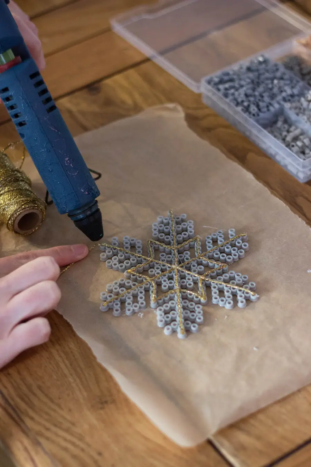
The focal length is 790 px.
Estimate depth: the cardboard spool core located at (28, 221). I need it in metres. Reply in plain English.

The range from the camera to the cardboard spool core located at (28, 221) is 0.463 metres.

